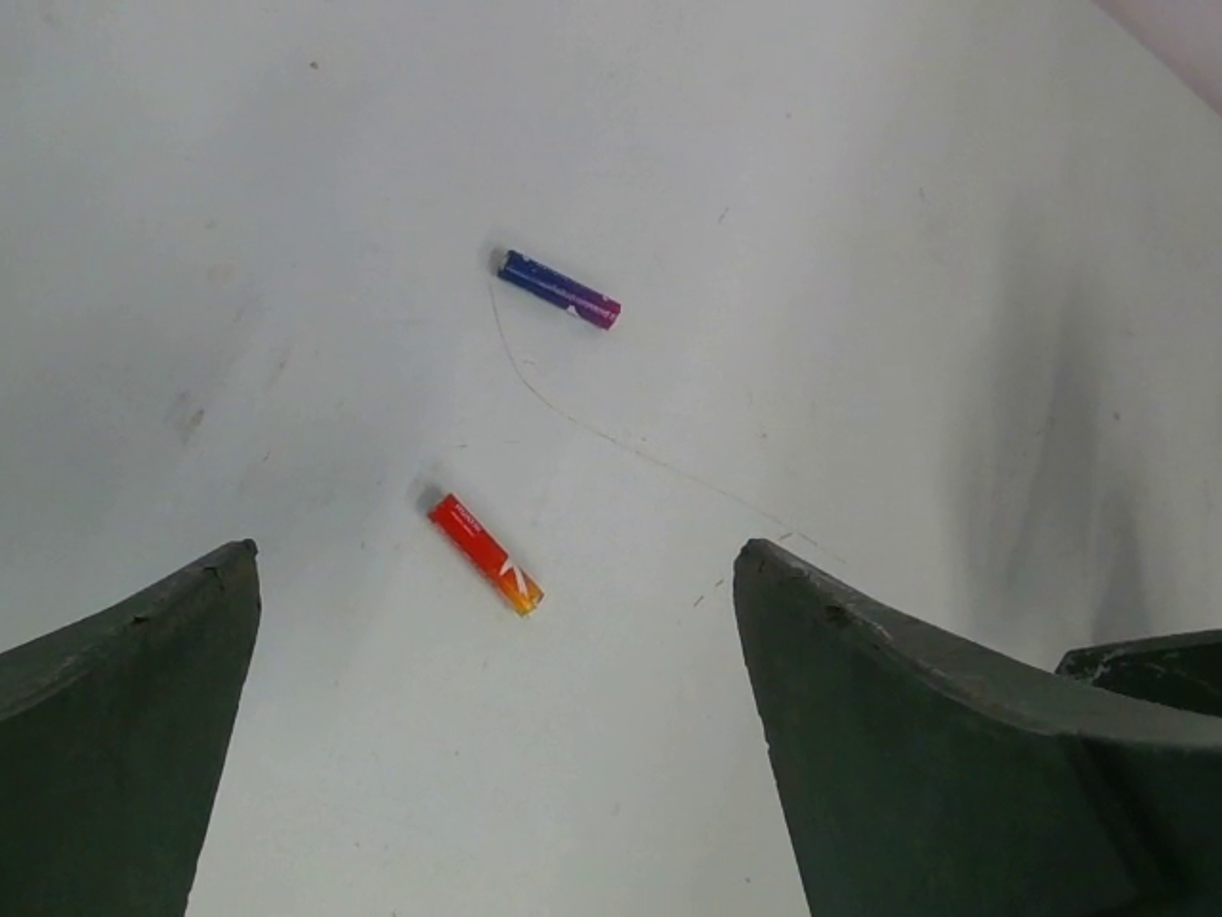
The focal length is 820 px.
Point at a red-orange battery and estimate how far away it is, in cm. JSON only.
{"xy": [449, 516], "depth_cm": 24.7}
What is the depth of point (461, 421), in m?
0.263
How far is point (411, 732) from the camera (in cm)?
23.6
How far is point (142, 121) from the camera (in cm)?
24.5
